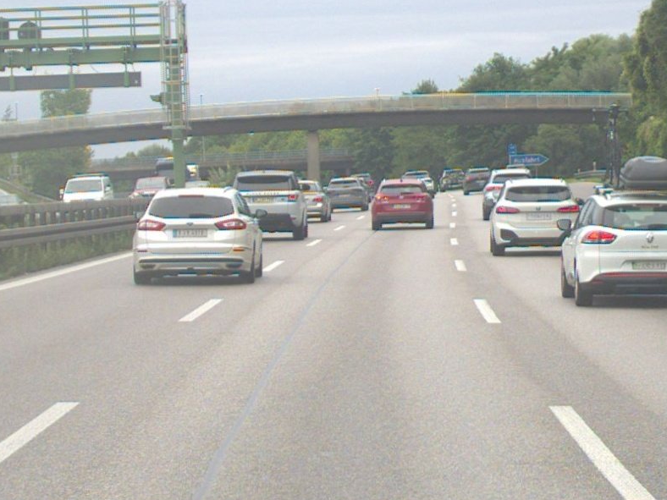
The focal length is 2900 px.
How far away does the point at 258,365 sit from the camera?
78.9ft

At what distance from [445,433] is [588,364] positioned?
6.57 metres

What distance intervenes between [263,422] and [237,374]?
436 cm

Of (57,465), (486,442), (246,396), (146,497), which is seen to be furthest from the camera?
(246,396)

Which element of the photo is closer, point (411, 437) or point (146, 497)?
point (146, 497)

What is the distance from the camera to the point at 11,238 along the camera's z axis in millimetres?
47582

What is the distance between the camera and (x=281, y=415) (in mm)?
19069

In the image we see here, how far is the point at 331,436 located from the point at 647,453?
2075 mm

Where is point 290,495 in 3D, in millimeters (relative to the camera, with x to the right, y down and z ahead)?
(-209, 1201, 14286)

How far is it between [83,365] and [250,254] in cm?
1824

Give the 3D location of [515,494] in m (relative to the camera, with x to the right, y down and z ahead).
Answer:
(0.91, 1.21, 14.50)

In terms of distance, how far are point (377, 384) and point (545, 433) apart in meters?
4.18

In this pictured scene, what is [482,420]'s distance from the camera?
18.7 metres

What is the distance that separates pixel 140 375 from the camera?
22.8m

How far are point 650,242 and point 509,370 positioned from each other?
431 inches

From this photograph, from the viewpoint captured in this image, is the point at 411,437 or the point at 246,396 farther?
the point at 246,396

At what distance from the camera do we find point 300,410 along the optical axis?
1932 cm

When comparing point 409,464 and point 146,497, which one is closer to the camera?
point 146,497

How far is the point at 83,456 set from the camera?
16336 mm

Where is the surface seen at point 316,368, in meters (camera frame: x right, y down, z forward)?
(-0.14, 0.96, 23.57)

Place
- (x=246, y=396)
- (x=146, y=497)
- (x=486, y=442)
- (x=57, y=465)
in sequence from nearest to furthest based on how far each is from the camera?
(x=146, y=497), (x=57, y=465), (x=486, y=442), (x=246, y=396)

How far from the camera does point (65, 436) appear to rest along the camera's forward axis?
1752 cm

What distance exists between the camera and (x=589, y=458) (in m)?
16.2
